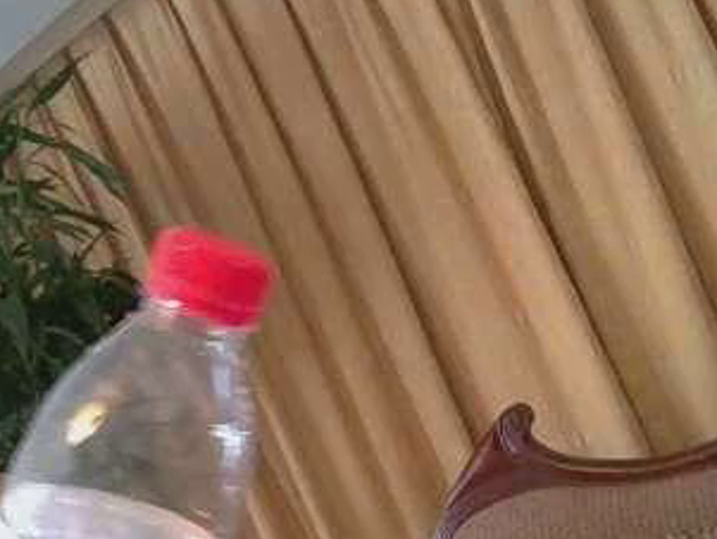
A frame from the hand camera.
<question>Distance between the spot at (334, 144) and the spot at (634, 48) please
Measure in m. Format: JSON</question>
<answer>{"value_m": 0.77}</answer>
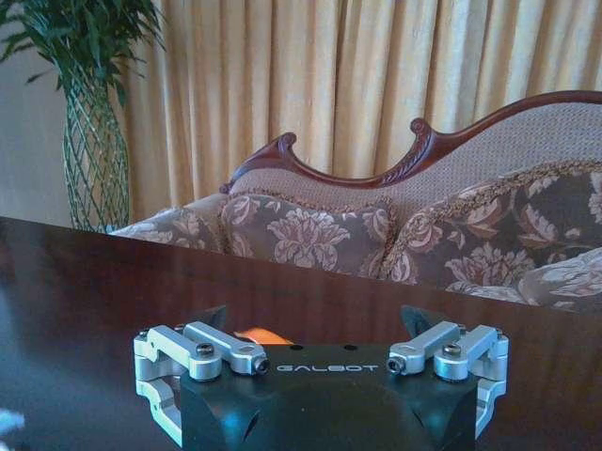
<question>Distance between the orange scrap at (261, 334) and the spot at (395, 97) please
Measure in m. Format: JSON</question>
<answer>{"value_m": 1.91}</answer>
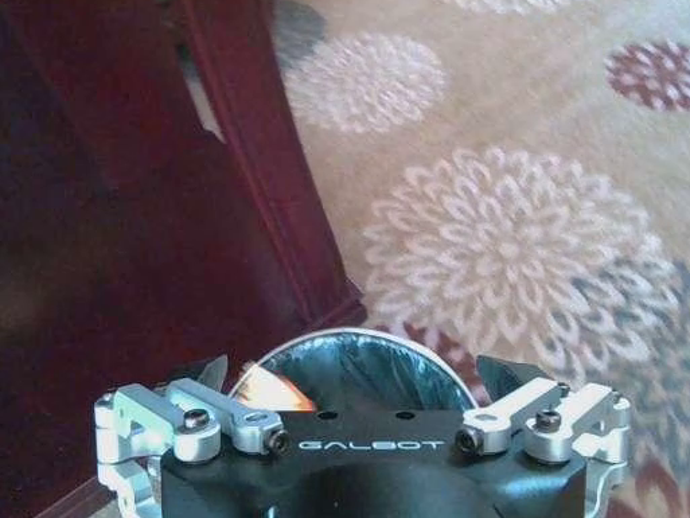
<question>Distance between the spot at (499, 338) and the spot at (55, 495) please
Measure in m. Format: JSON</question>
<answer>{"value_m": 0.56}</answer>
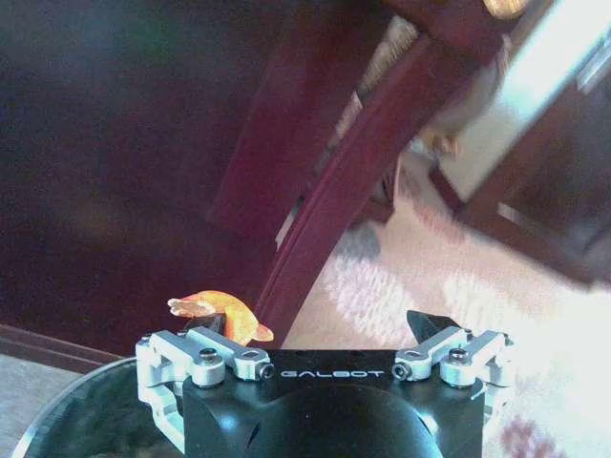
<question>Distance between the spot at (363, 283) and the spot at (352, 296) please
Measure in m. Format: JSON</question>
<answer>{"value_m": 0.09}</answer>
